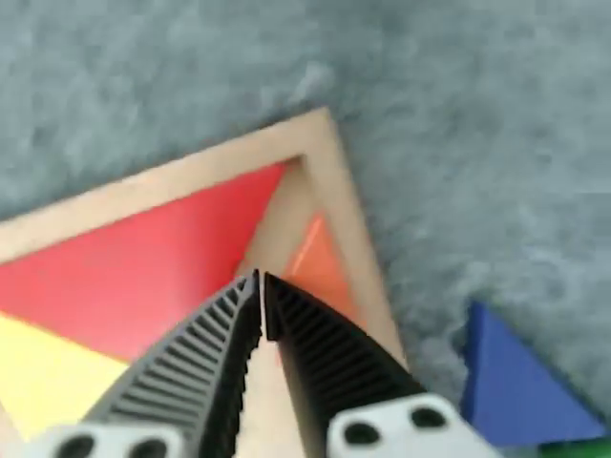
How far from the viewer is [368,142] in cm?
12.5

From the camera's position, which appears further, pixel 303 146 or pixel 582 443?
pixel 582 443

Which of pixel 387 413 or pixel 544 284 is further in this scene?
pixel 544 284

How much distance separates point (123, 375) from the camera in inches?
3.39

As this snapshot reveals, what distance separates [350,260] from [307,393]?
0.047m

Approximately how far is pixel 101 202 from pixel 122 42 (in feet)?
0.142

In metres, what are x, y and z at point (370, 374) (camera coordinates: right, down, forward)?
(0.014, 0.029, 0.088)

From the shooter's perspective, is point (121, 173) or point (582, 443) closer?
point (121, 173)

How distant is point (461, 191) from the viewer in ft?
0.425

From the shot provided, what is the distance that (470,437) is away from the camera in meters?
0.068

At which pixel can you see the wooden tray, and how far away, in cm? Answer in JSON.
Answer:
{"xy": [329, 162], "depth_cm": 11.7}

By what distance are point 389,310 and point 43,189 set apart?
0.106m

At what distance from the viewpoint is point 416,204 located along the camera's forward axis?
0.129 metres

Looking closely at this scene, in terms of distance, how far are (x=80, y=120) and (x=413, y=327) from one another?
115mm

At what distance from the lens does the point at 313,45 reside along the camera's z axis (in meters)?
0.119

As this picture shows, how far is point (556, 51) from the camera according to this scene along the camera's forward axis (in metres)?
0.124

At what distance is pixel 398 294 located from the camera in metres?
0.134

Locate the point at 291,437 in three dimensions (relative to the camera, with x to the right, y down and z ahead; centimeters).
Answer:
(-0.4, 6.6, 13.8)
